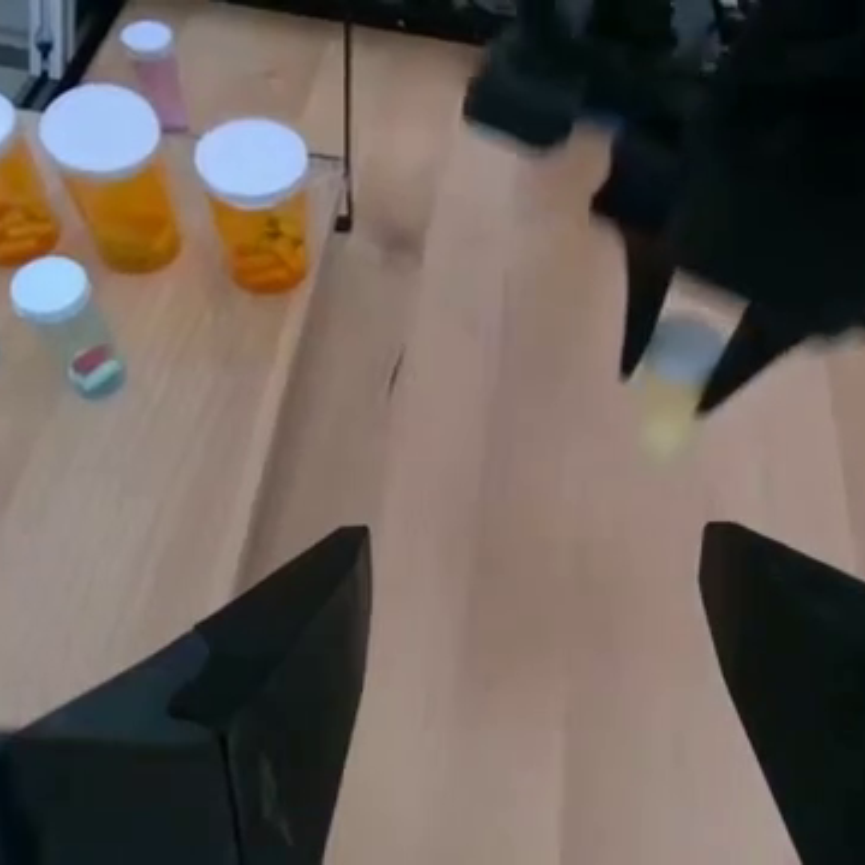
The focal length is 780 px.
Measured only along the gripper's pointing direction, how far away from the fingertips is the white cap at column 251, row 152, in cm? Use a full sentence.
In the pointing direction, the distance still to close between the jaws and the white cap at column 251, row 152 is 24.5 cm.
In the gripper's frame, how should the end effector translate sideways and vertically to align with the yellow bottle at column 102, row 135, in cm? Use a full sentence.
To center the yellow bottle at column 102, row 135 on the tool axis, the gripper moves 16.5 cm left and 5.6 cm up.
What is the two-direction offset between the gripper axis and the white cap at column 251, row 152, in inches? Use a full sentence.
In the gripper's own frame, pointing the fingers straight at the white cap at column 251, row 152 calls for a shift of 4.2 in left and 1.9 in up.
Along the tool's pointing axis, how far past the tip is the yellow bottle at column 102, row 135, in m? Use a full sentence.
Along the gripper's pointing direction, the yellow bottle at column 102, row 135 lies ahead of the fingertips by 0.239 m.
